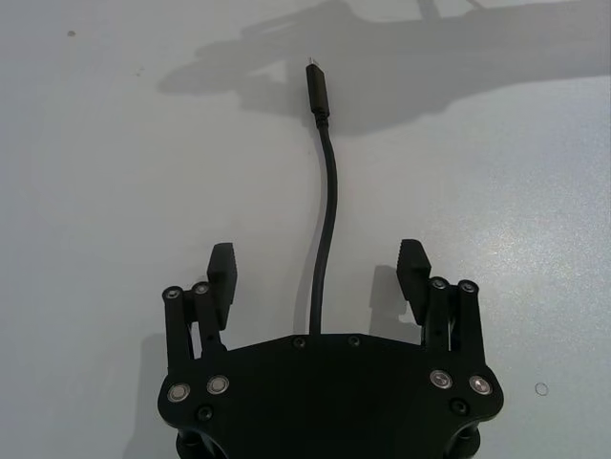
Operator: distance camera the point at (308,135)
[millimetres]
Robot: About 216 mm
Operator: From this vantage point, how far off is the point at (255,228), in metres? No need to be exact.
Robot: About 0.20 m
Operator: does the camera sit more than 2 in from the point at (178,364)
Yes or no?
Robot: Yes
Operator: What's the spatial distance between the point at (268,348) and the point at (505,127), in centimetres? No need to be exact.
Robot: About 17 cm
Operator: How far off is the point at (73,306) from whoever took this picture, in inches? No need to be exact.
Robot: About 8 in
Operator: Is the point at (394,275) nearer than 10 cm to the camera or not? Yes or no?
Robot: No
